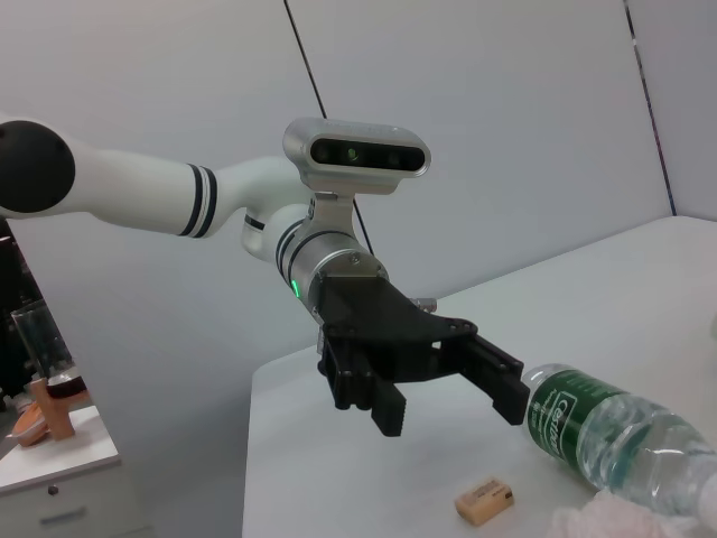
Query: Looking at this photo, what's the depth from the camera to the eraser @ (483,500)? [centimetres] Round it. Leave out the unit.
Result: 43
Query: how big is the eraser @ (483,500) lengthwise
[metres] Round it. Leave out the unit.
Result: 0.04
